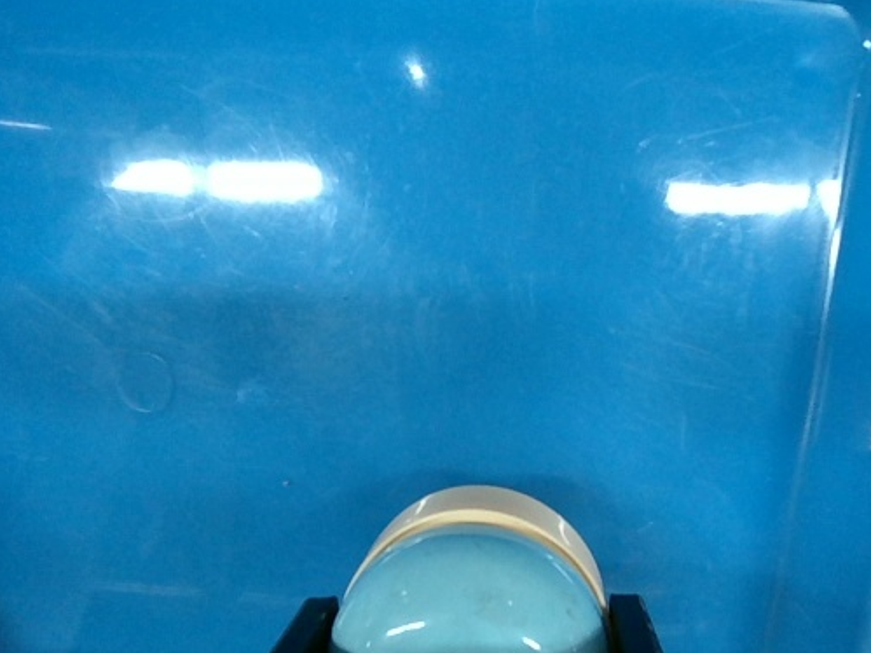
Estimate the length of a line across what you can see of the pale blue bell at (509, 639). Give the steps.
True size ≈ 5.5 cm
Opposite edges: (332, 639), (608, 639)
Apparent size = 608 - 332 = 276 px
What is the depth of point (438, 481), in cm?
17.8
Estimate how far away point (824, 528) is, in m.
0.159
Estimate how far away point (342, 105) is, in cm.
16.4
